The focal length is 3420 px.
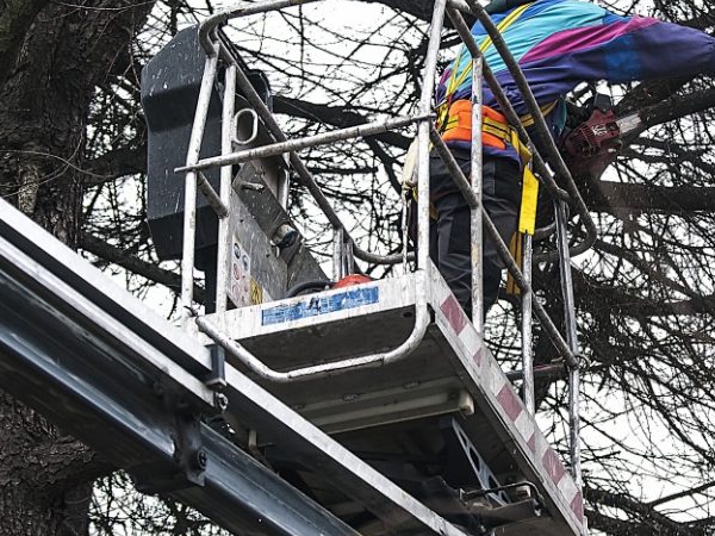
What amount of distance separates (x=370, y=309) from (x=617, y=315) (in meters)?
6.66

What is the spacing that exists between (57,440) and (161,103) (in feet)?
9.39

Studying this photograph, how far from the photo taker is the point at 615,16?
10964 millimetres

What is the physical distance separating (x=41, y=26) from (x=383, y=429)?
161 inches

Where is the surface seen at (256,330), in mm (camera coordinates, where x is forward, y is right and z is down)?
(8417, -247, 154)

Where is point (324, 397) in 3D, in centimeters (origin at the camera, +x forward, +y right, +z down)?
(891, -9, 34)

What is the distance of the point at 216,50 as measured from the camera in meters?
9.23

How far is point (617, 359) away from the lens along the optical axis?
48.2ft

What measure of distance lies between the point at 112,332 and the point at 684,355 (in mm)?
8315

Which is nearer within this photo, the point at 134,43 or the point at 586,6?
the point at 586,6

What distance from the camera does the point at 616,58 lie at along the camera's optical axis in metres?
10.8

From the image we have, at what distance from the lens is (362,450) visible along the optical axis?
9.43 metres

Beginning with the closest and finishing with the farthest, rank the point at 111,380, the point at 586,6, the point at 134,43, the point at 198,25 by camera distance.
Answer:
the point at 111,380 < the point at 198,25 < the point at 586,6 < the point at 134,43

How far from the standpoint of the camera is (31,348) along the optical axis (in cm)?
643

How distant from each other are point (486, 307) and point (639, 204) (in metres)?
2.67

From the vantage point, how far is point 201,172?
8.97 metres

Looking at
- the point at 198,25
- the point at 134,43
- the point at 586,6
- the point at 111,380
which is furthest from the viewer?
the point at 134,43

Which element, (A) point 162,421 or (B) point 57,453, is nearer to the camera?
(A) point 162,421

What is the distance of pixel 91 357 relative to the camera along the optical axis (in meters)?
6.61

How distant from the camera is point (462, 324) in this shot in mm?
8598

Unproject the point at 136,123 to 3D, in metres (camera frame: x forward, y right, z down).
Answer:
(14.97, -0.96, -0.63)

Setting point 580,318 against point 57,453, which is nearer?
point 57,453

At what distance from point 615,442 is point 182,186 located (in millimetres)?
6218
